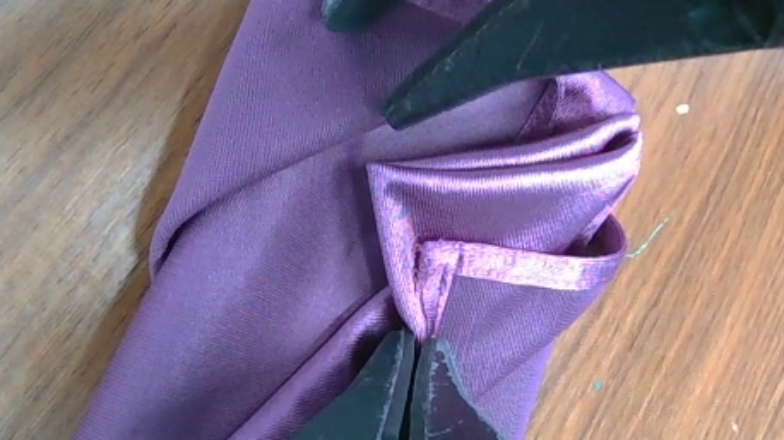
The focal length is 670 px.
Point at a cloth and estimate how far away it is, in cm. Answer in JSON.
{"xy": [317, 228], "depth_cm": 13.8}
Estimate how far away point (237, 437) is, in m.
0.13
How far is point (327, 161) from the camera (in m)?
0.14
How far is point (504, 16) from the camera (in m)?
0.08
